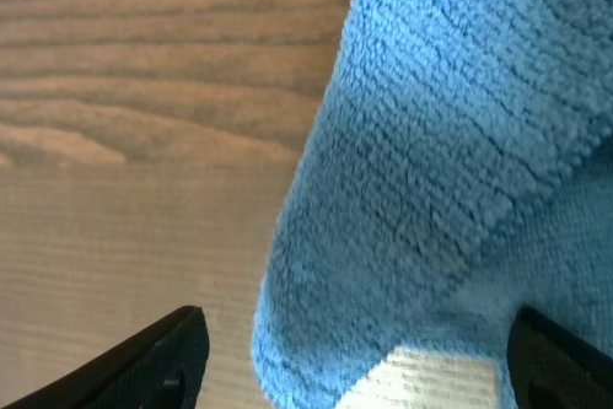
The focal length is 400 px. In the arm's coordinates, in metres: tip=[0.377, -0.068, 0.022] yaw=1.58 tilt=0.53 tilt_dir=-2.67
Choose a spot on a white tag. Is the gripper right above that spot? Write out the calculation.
White tag: at (420, 380)
Going straight down, the gripper lands at: (356, 322)
Error right in the picture ≈ 0.014 m
Error up in the picture ≈ -0.025 m
Picture right, in the arm's axes = (cos(yaw), sin(yaw)) = (cos(1.58), sin(1.58)) = (-0.009, 1.000)
Picture up, in the arm's axes = (-sin(yaw), cos(yaw)) = (-1.000, -0.009)
Move = error right × picture right + error up × picture up = 0.014 × (-0.009, 1.000) + (-0.025) × (-1.000, -0.009) = (0.025, 0.014) m
Goal = tip + move = (0.377, -0.068) + (0.025, 0.014) = (0.402, -0.054) m
Distance to move = √(0.025² + 0.014²) = 0.029 m
Lined up (within 0.02 m)? 0.029 ≥ 0.02, so no
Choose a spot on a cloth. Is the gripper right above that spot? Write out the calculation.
Cloth: at (519, 179)
Going straight down, the gripper lands at: (356, 322)
Error right in the picture ≈ 0.036 m
Error up in the picture ≈ 0.036 m
Picture right, in the arm's axes = (cos(yaw), sin(yaw)) = (cos(1.58), sin(1.58)) = (-0.009, 1.000)
Picture up, in the arm's axes = (-sin(yaw), cos(yaw)) = (-1.000, -0.009)
Move = error right × picture right + error up × picture up = 0.036 × (-0.009, 1.000) + 0.036 × (-1.000, -0.009) = (-0.036, 0.036) m
Goal = tip + move = (0.377, -0.068) + (-0.036, 0.036) = (0.341, -0.032) m
Distance to move = √((-0.036)² + 0.036²) = 0.051 m
Lined up (within 0.02 m)? 0.051 ≥ 0.02, so no
